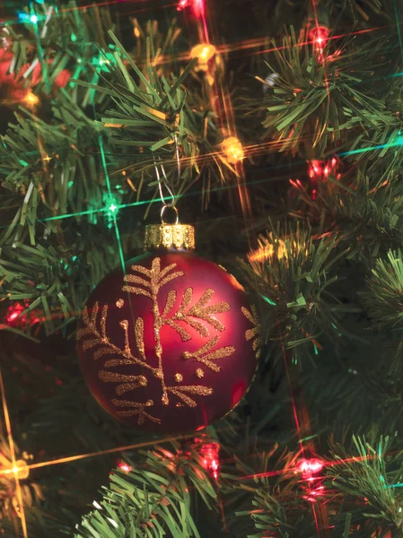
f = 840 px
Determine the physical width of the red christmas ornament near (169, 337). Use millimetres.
65mm wide.
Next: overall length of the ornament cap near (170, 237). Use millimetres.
That's around 18mm.
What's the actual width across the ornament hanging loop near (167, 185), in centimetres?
Best guess: 0.7cm.
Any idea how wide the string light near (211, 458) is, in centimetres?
Looks like 0.7cm.
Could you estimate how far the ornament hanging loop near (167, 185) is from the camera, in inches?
Estimated at 12.6in.
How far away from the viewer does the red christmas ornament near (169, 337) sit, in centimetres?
Maybe 29.5cm.
